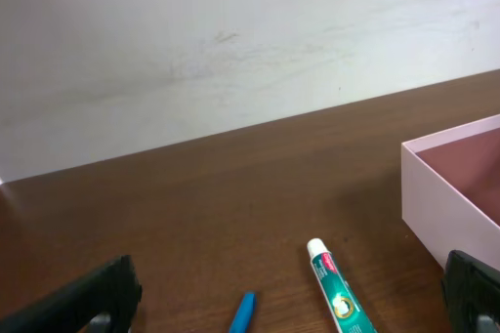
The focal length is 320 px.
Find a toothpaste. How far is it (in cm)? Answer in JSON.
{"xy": [343, 304], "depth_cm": 24.3}
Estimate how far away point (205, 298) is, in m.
0.295
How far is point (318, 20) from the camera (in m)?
0.535
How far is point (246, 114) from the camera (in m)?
0.602
